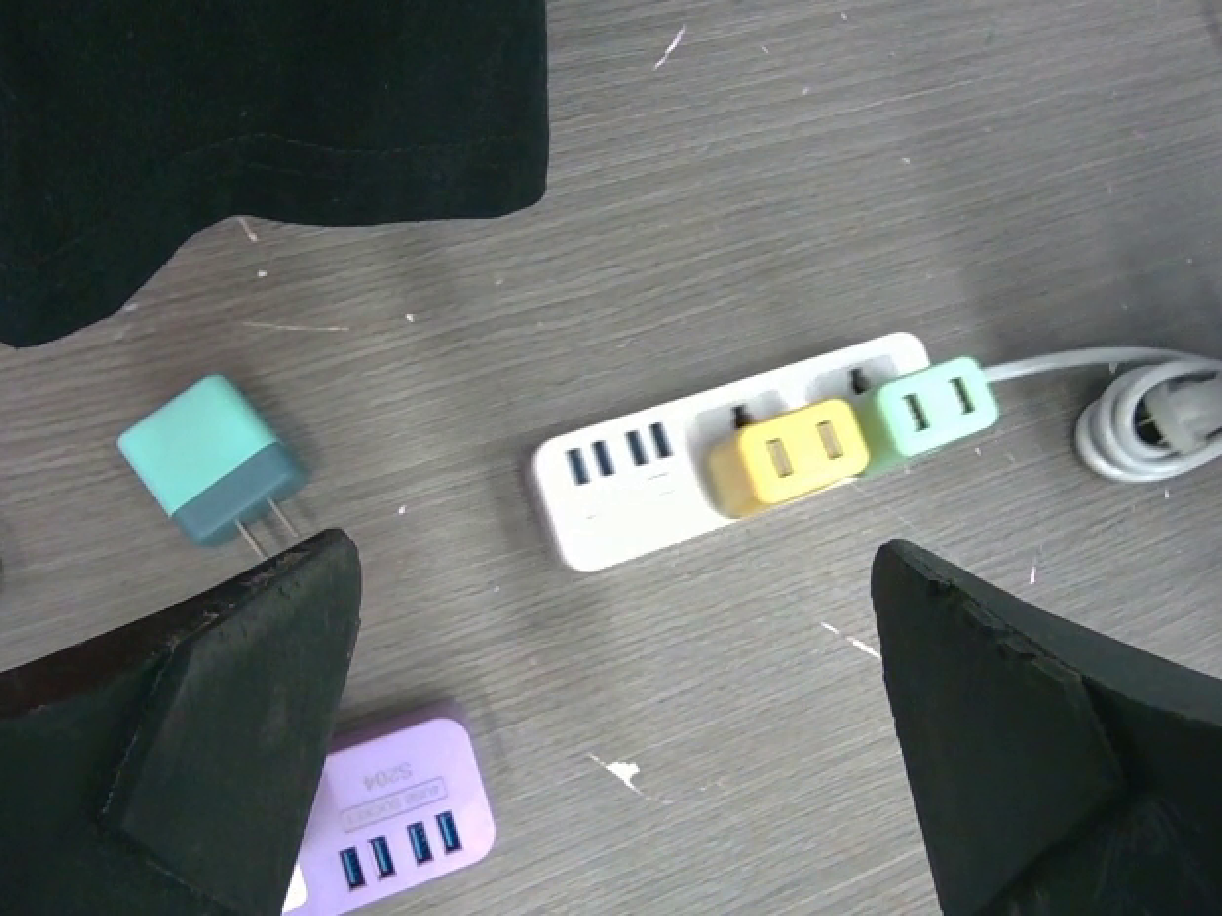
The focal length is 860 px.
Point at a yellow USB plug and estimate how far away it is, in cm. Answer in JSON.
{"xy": [759, 457], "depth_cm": 27.6}
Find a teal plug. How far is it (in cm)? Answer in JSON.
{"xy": [218, 470], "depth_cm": 27.8}
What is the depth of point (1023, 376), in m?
0.372
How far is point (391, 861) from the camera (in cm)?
27.2
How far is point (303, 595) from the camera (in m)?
0.122
